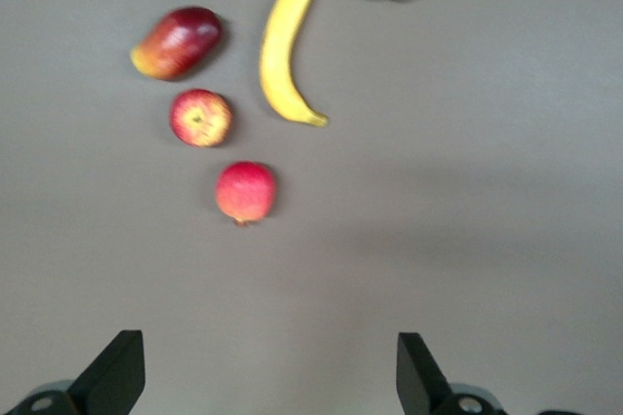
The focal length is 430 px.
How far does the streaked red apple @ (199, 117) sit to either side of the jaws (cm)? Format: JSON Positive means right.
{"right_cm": -11}

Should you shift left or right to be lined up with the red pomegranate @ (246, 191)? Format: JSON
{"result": "left"}

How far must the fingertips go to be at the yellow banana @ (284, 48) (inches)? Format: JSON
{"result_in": 17}

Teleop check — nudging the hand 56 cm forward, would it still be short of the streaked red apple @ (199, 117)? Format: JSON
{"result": false}

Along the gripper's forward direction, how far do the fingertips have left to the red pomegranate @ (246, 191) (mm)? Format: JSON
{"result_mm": 382}

